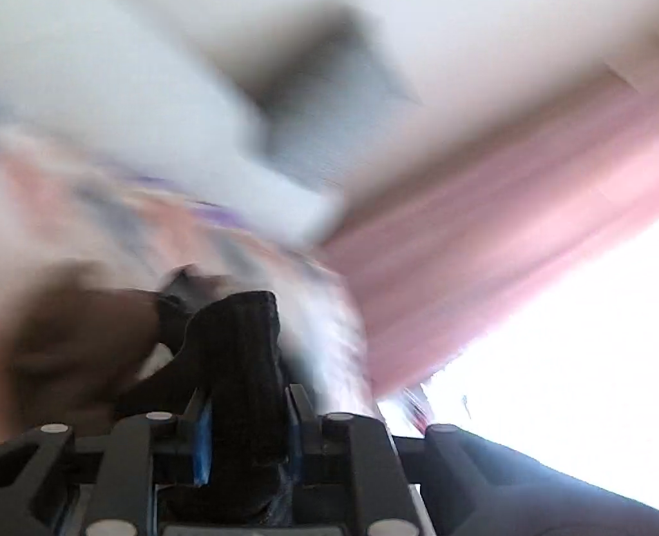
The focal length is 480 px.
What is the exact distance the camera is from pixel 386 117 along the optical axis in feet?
3.967

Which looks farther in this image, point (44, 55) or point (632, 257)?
point (632, 257)

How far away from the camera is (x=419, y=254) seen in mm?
2044

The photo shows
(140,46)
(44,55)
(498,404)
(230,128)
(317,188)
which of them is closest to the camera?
(44,55)

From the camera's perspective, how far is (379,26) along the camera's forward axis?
1.027 m

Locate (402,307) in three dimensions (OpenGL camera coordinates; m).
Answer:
(0.318, -0.170, -2.067)

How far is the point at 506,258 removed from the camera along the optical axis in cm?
201.2

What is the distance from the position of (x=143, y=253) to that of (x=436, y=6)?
944 mm

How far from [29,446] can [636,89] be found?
8.499 feet

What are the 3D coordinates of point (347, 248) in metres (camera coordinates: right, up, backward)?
(0.078, 0.083, -2.063)

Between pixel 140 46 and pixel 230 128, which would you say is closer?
pixel 140 46

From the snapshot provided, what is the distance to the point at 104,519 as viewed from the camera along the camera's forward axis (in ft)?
0.190

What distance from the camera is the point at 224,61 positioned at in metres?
0.893

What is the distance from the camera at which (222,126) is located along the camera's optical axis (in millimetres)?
848

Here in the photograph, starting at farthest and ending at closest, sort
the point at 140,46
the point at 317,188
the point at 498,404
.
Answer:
the point at 498,404, the point at 317,188, the point at 140,46

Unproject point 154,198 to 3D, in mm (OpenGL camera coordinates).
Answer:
(-263, 108, -689)

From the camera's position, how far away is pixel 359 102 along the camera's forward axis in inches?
42.52

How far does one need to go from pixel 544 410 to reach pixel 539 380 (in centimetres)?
18.6

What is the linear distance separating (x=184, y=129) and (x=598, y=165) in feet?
6.302

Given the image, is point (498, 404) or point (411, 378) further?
point (498, 404)

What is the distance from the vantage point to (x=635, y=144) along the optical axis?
189.4 cm

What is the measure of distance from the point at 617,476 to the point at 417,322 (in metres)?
1.711

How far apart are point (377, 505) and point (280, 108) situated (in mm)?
1019
